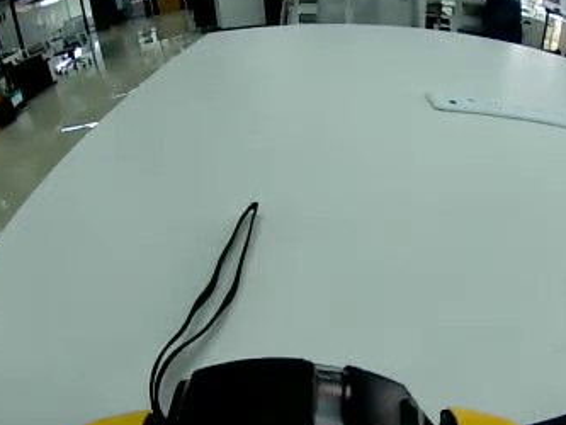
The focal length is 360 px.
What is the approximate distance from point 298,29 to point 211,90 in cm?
47.4

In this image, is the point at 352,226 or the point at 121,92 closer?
the point at 352,226

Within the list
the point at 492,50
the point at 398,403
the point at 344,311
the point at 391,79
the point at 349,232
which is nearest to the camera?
the point at 398,403

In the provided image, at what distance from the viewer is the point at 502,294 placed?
18.8 cm

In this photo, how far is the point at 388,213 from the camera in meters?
0.255

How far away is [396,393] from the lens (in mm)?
83

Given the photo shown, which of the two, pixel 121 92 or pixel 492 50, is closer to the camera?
pixel 492 50

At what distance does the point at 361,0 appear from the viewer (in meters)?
1.382

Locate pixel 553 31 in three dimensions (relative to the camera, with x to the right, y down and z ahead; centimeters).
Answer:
(259.3, -192.0, 249.5)

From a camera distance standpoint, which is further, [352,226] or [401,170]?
[401,170]

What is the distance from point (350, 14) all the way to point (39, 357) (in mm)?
1630

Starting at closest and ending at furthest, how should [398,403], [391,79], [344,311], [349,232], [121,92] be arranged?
1. [398,403]
2. [344,311]
3. [349,232]
4. [391,79]
5. [121,92]

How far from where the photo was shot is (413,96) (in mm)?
437

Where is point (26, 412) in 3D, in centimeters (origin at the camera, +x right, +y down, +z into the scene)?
(-15.7, 11.1, 14.9)

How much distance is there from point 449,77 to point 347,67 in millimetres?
167

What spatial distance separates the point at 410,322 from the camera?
7.18 inches

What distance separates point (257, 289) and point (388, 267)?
3.22 inches

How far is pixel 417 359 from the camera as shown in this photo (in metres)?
0.164

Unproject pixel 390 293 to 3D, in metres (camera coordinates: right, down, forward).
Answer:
(0.062, 0.047, 0.199)

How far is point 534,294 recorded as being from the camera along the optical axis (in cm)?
18.4

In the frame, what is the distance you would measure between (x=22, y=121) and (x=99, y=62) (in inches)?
64.78

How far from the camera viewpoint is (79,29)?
456.2cm

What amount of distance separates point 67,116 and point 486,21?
12.283 ft
